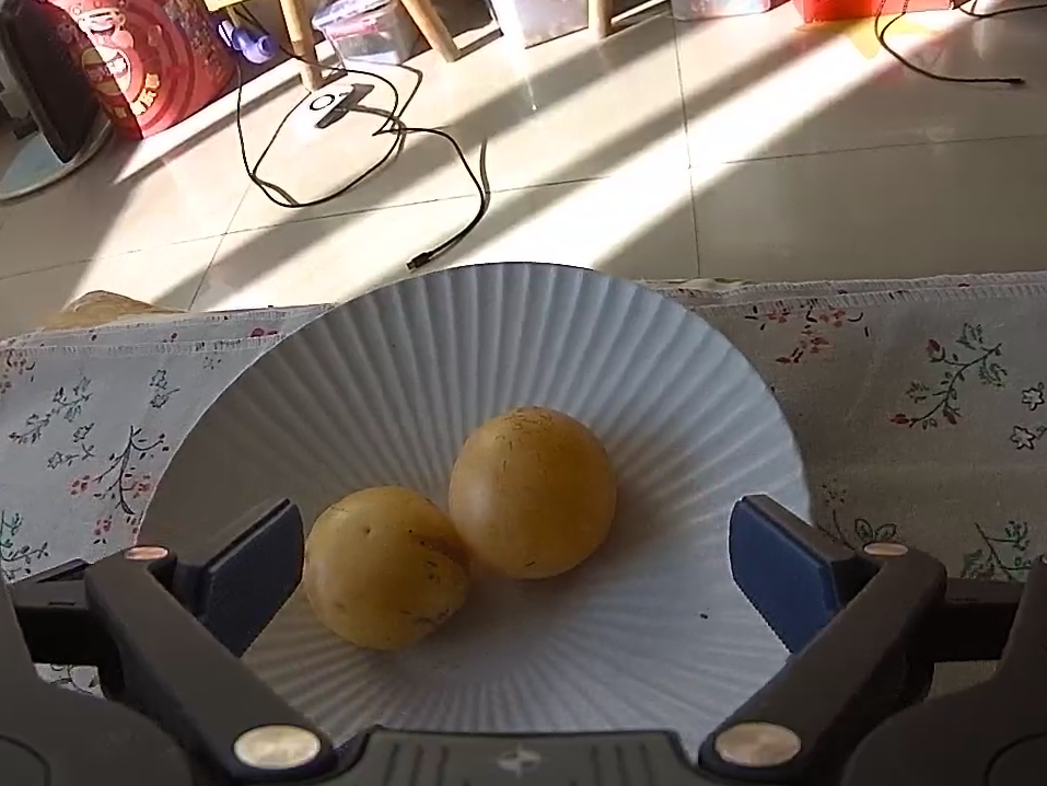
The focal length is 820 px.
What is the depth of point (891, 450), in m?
0.244
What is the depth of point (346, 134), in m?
1.084
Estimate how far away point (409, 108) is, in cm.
108.5
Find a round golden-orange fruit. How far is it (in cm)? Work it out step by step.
Pixel: (532, 477)
Endpoints: (494, 417), (570, 569)
Apparent size = sqrt((570 - 494)**2 + (569 - 417)**2) = 170 px
True size ~ 4.9 cm
Distance from the camera = focal length * true size / apparent size = 820 * 4.9 / 170 = 23.6 cm
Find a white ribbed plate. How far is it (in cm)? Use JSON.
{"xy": [373, 394], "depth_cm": 28.4}
